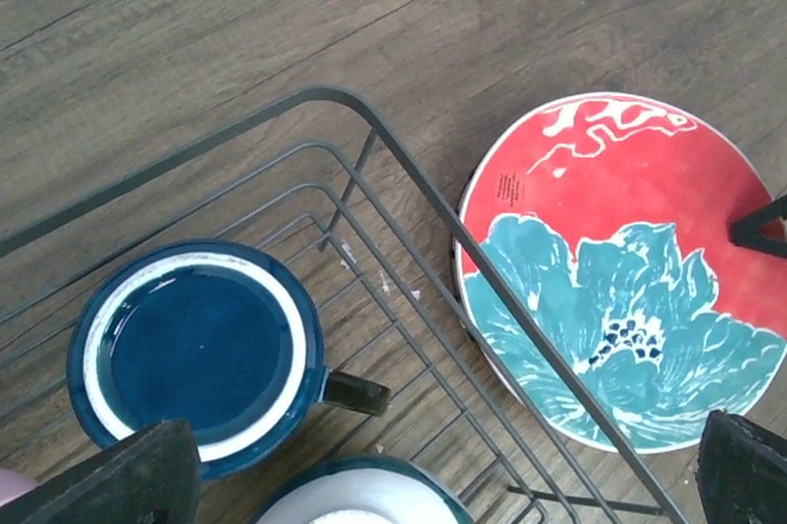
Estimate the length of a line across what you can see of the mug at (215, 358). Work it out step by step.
Real size ≈ 8.0 cm
Edge pixels: (171, 244), (255, 461)
Size in pixels = √((255 - 171)² + (461 - 244)²) = 233 px
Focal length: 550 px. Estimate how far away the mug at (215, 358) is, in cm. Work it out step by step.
Depth = focal length × real size / size in pixels = 550 × 8.0 / 233 = 18.9 cm
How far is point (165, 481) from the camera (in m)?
0.084
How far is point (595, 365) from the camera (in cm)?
32.1
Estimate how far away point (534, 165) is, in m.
0.338
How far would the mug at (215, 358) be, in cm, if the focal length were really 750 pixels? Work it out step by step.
Depth = focal length × real size / size in pixels = 750 × 8.0 / 233 = 25.8 cm
